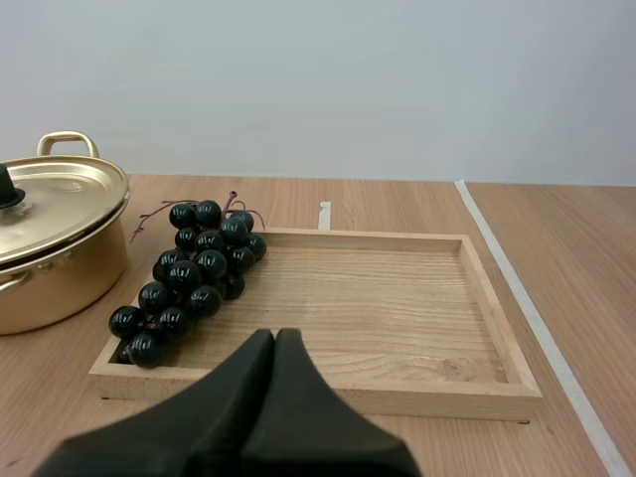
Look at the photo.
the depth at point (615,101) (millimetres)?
407 millimetres
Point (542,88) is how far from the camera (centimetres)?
40.3 centimetres
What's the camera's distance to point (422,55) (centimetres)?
38.8 centimetres
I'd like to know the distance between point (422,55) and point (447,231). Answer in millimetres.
180 millimetres
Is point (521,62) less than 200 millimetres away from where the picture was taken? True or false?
false
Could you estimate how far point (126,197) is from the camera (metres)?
0.295 metres
